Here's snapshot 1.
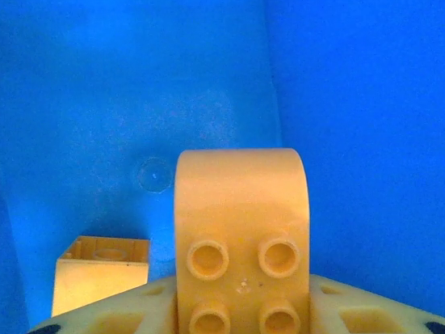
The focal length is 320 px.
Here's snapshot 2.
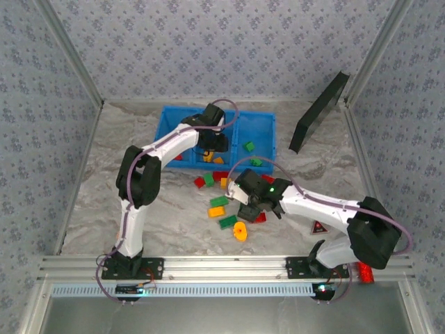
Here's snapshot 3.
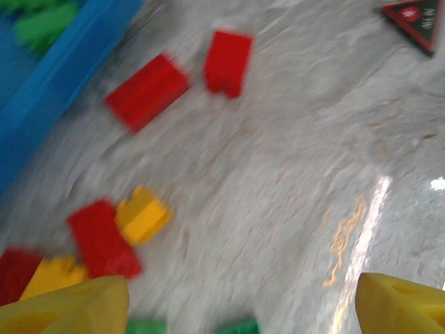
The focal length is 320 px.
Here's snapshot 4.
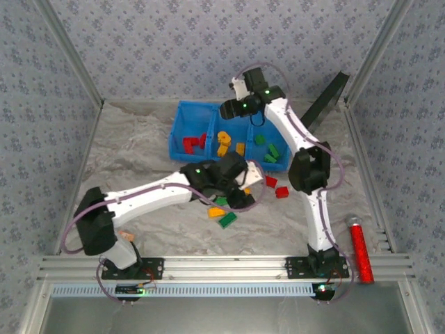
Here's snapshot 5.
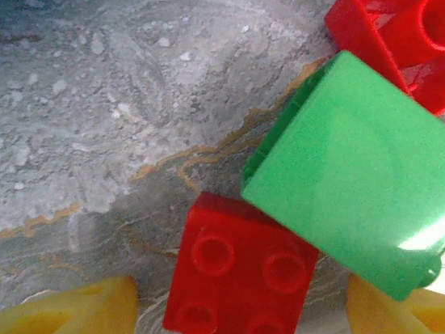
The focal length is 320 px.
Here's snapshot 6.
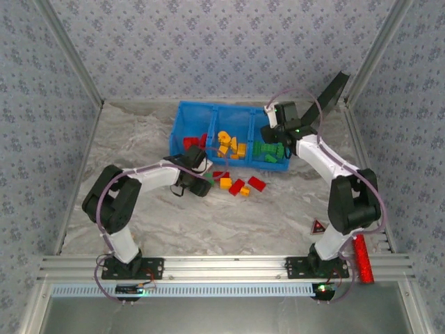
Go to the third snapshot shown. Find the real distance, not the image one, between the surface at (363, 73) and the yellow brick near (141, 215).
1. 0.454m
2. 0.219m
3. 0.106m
2
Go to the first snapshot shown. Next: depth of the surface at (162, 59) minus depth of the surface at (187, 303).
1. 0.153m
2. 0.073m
2
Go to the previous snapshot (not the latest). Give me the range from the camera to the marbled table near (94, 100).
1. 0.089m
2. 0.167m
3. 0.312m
1
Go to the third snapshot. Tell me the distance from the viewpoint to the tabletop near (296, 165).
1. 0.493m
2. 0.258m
2
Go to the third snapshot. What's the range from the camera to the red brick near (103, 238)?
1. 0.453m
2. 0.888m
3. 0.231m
3
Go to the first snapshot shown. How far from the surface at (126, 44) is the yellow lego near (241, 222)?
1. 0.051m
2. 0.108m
2
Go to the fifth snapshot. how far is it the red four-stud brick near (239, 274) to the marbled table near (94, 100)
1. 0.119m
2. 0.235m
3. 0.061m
3
